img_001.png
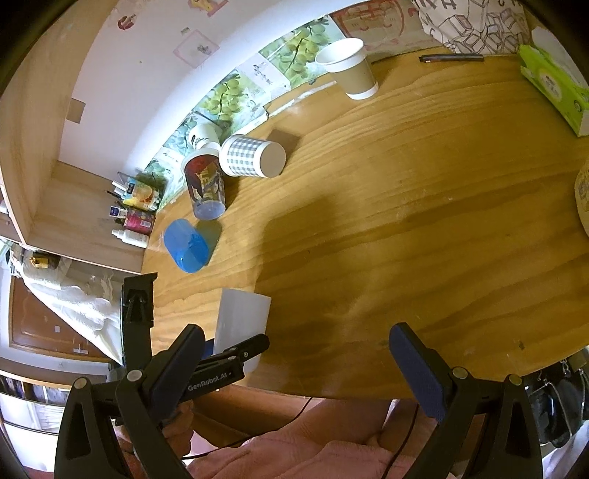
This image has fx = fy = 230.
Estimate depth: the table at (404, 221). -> 8.0 in
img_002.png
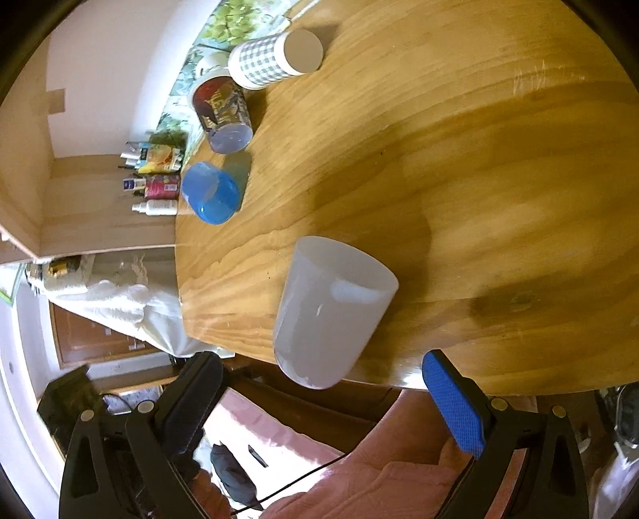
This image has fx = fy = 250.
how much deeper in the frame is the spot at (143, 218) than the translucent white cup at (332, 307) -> 15.9 in
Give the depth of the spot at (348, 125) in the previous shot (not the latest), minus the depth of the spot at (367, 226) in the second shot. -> 3.9 in
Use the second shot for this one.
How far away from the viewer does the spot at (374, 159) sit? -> 6.1 in
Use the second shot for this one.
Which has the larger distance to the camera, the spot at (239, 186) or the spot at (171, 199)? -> the spot at (171, 199)
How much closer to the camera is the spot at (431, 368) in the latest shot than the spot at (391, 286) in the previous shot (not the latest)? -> 3.8 in
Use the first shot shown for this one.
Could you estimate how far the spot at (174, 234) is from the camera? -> 14.2 in
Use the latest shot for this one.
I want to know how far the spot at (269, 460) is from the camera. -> 32.8 in
